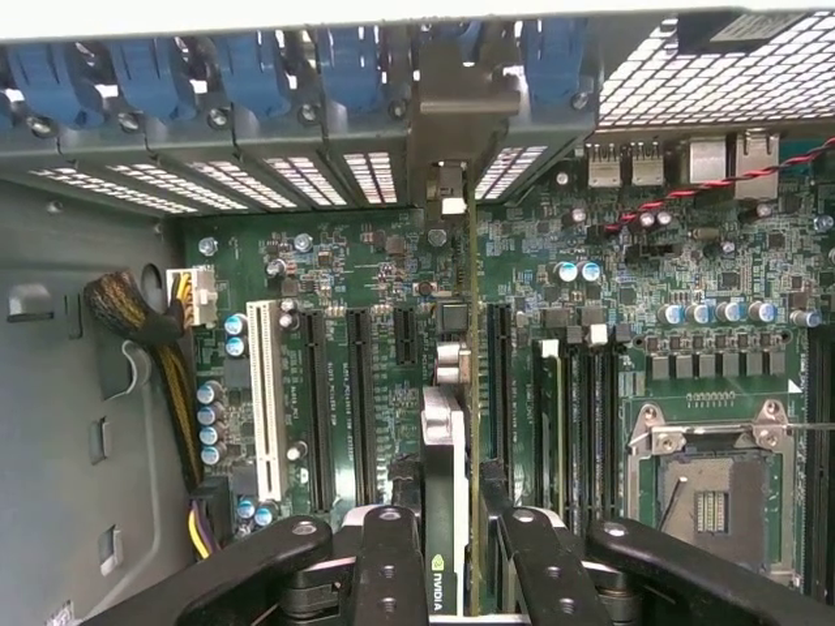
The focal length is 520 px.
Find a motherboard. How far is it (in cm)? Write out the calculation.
Pixel: (642, 365)
Edge pixels: (194, 348), (809, 377)
Apparent size = √((809 − 194)² + (377 − 348)²) = 616 px
Physical size ≈ 27.6 cm
Distance from the camera = focal length × physical size ÷ apparent size = 520 × 27.6 ÷ 616 = 23.3 cm
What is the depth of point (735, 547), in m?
0.232
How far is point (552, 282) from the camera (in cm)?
22.6
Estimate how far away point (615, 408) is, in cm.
22.8
